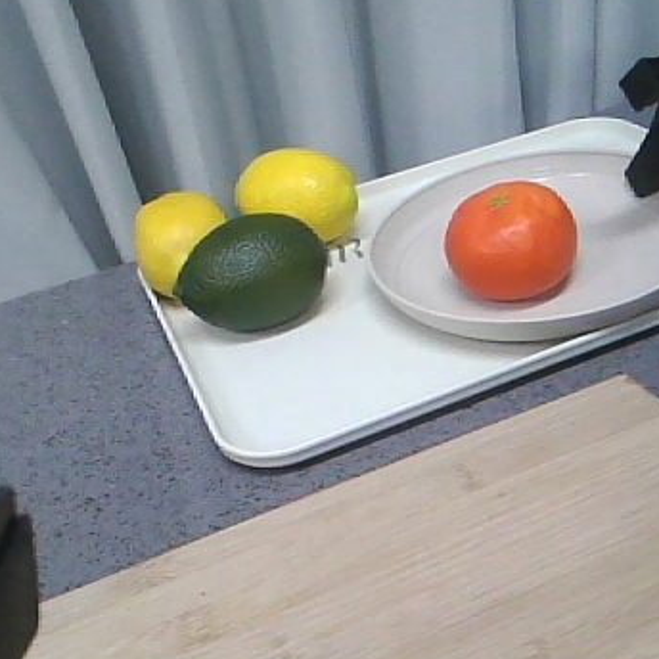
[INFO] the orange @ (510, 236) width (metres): 0.070
